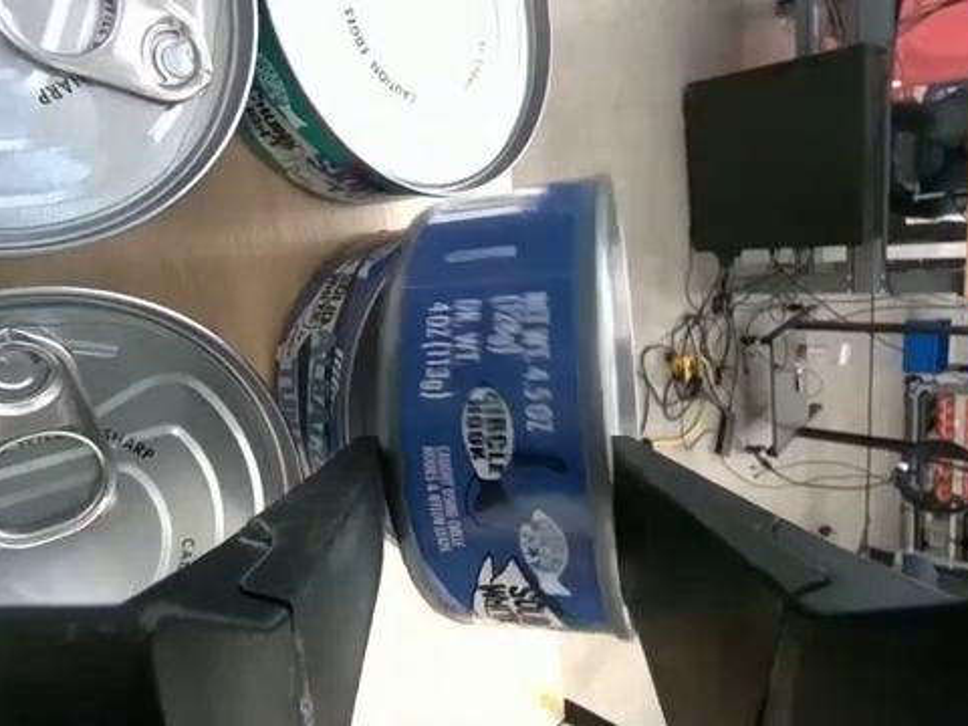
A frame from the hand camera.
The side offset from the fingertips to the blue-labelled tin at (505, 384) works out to 0.1 inches to the left.
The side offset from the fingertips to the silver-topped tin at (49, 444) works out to 2.8 inches to the left.
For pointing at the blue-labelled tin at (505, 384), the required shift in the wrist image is up.
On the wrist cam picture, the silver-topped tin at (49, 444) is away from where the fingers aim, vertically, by 0.4 inches up.
